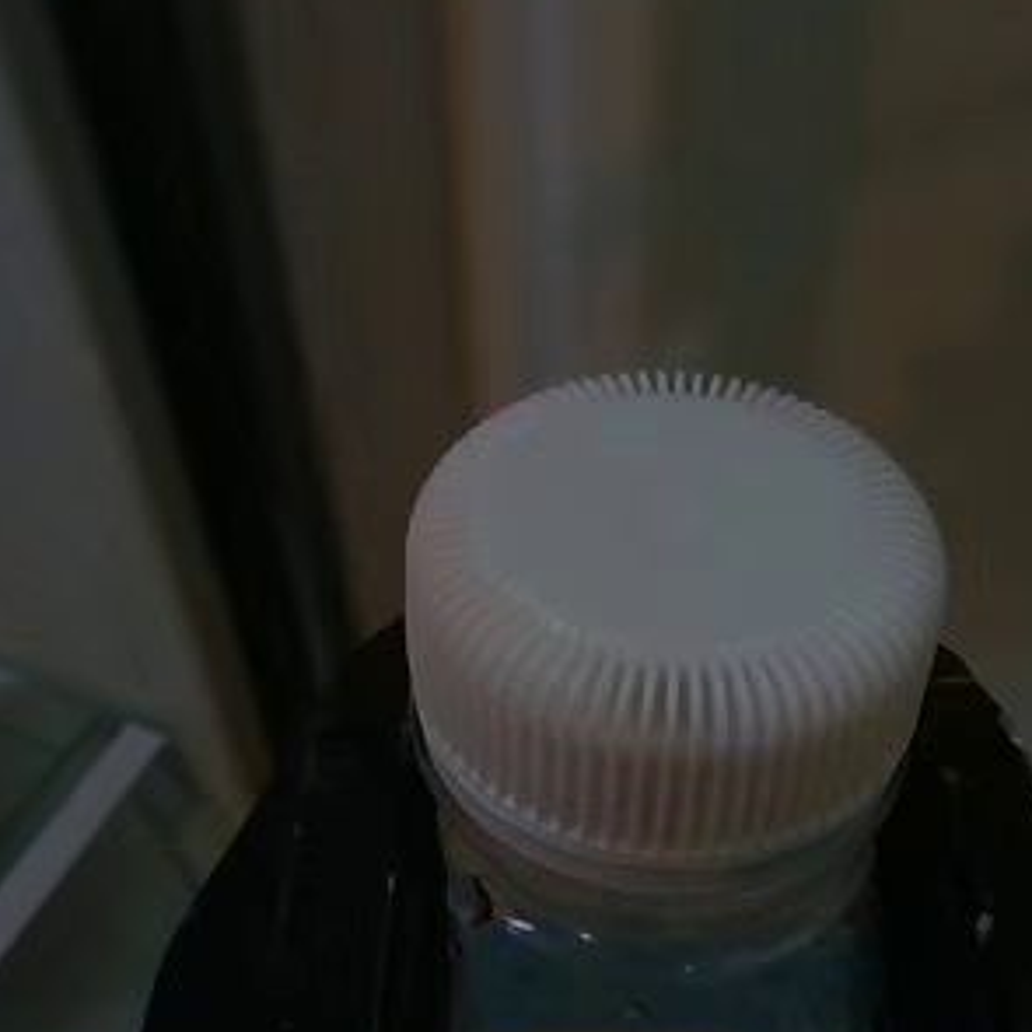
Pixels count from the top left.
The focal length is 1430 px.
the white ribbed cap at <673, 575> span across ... 27 mm
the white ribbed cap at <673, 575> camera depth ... 70 mm
